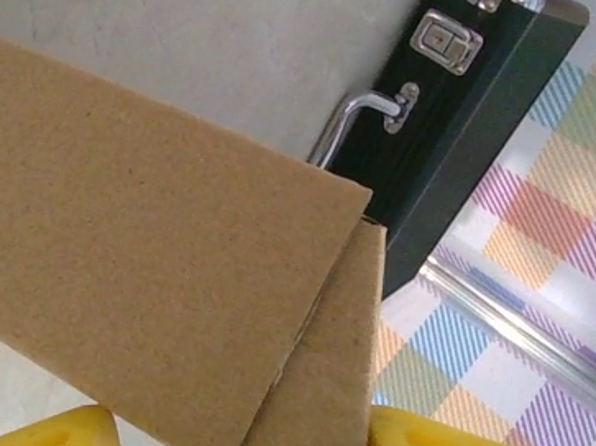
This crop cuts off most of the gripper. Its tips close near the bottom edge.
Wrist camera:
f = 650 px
estimated depth of the paper box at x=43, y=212 (cm): 9.6
the paper box lateral displacement from the jaws (cm; use signs: + is right): -2.9
wrist cam up-down from the gripper axis to the paper box (cm; use signs: + is up): 2.8
